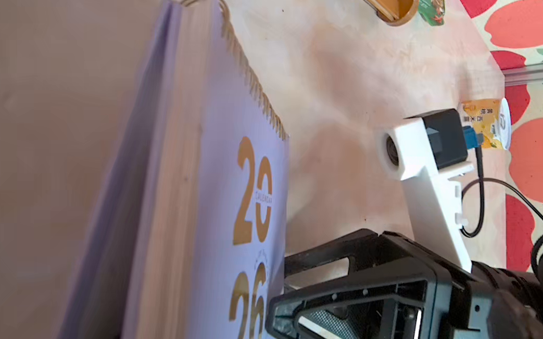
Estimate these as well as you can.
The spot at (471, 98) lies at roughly 21.7 in from the camera.
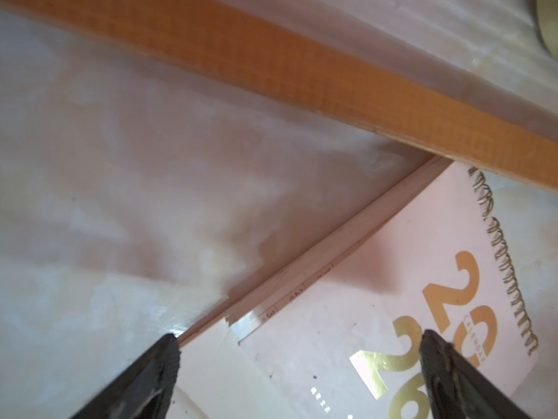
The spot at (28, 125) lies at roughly 3.9 in from the camera.
